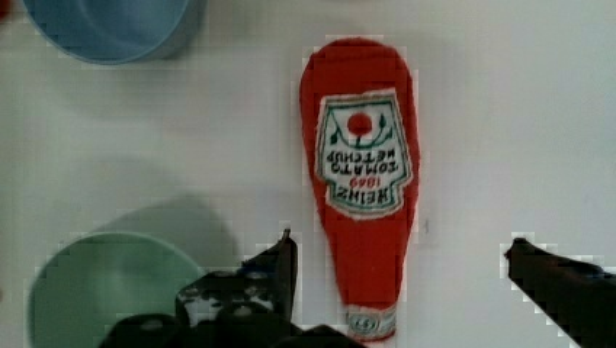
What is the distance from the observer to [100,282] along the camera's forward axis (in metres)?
0.312

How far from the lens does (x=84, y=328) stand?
302 millimetres

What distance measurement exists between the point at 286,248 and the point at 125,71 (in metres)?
0.241

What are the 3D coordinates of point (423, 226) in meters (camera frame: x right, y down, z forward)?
(0.075, 0.040, 0.308)

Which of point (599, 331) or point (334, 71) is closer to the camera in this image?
point (599, 331)

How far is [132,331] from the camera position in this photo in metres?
0.091

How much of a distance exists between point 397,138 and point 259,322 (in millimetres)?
208

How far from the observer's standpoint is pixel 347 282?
28.9 cm

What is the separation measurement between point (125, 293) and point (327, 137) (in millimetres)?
182

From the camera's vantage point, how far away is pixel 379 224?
28.9 centimetres

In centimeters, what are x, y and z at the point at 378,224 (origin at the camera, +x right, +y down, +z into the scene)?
(4.1, 3.5, 28.8)

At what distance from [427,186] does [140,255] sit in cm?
20.7

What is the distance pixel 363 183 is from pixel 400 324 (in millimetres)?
100

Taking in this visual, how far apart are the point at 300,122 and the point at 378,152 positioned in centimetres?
6.9

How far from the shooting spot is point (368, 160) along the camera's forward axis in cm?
28.5

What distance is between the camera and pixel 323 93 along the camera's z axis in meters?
0.288

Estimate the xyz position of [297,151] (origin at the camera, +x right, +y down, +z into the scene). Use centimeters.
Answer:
(-1.3, -1.3, 32.4)

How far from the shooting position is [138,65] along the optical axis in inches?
12.80

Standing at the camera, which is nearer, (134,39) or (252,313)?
(252,313)

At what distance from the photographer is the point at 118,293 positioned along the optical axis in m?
0.317
